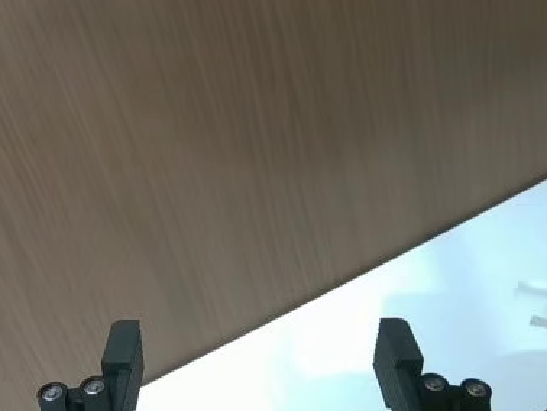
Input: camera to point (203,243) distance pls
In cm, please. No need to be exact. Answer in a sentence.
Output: The range from the camera to point (203,243) is 40 centimeters.
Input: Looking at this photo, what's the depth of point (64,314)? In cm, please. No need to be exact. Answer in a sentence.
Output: Point (64,314) is at a depth of 37 centimeters.
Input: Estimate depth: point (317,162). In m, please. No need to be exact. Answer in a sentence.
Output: In this image, the depth of point (317,162) is roughly 0.43 meters.
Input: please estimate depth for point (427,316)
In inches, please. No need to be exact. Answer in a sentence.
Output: Point (427,316) is at a depth of 16 inches.
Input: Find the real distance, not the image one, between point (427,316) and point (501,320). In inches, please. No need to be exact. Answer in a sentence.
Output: The straight-line distance between point (427,316) and point (501,320) is 2 inches.
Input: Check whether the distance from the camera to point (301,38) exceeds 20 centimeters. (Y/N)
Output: Y
